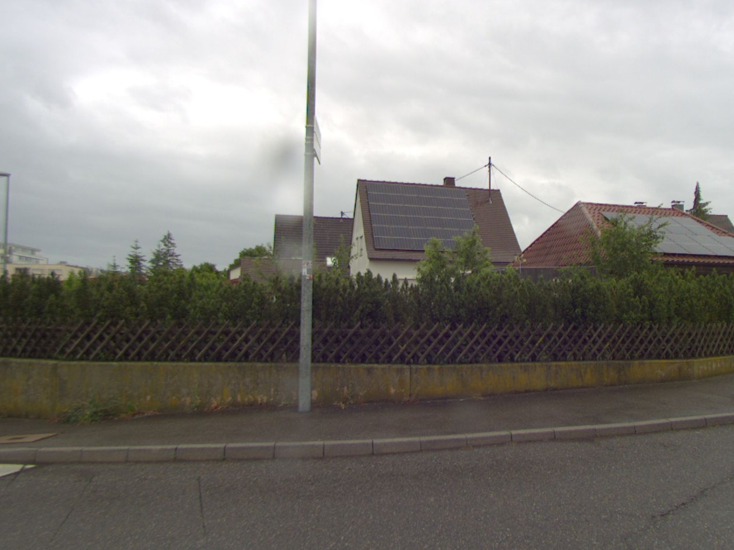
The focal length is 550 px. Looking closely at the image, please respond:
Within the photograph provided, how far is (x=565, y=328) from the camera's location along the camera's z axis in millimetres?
8565

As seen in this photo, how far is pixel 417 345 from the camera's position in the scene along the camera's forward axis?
784 centimetres

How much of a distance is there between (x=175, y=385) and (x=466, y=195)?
2861 cm

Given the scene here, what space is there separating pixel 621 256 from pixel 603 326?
5.45 meters

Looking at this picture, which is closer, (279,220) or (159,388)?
(159,388)

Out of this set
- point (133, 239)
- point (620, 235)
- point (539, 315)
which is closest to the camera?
point (539, 315)

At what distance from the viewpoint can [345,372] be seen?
25.6 ft

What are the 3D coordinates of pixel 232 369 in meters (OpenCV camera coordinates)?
(-1.87, 1.28, 7.96)

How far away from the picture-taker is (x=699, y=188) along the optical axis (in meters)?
42.5

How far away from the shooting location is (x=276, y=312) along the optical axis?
26.7ft

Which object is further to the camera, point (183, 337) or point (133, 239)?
point (133, 239)

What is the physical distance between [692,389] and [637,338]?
1.19 metres

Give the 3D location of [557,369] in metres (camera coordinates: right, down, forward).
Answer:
(2.90, 1.39, 8.22)

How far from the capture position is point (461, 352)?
799cm

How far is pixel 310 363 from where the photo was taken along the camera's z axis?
7.84 metres

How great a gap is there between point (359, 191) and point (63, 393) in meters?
27.2

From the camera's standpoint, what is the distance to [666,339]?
8.80 metres

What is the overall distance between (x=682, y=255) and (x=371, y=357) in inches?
567

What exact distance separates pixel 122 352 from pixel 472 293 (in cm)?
509

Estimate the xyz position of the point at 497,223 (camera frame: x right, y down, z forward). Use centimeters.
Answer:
(798, -305, 3343)

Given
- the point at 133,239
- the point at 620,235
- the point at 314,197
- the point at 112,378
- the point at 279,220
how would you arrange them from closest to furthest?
the point at 314,197 → the point at 112,378 → the point at 620,235 → the point at 133,239 → the point at 279,220

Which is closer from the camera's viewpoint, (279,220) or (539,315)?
(539,315)

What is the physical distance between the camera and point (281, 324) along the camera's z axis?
7.98 metres
